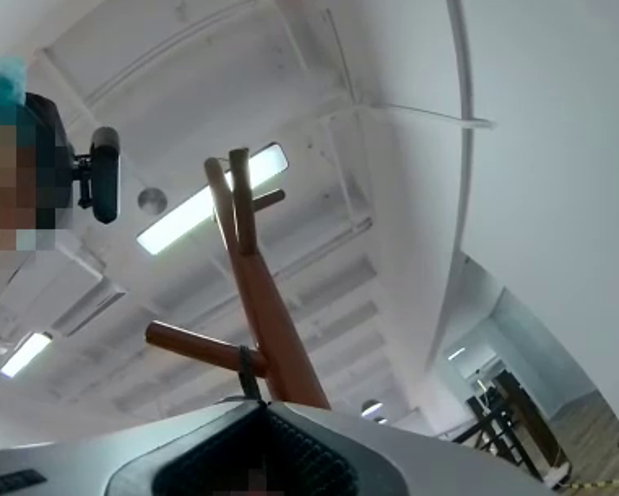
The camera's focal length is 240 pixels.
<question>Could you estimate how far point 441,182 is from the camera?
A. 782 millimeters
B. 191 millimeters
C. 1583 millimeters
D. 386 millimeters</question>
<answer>C.</answer>
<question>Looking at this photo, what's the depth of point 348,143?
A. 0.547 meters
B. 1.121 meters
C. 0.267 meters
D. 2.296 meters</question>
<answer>D.</answer>
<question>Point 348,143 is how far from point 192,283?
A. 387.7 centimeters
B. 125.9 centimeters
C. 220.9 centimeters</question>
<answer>C.</answer>
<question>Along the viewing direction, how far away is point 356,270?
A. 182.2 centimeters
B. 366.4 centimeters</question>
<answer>B.</answer>
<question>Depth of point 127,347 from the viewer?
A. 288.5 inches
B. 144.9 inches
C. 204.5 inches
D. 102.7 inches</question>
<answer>D.</answer>
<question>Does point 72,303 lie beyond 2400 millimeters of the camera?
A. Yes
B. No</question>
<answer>B.</answer>
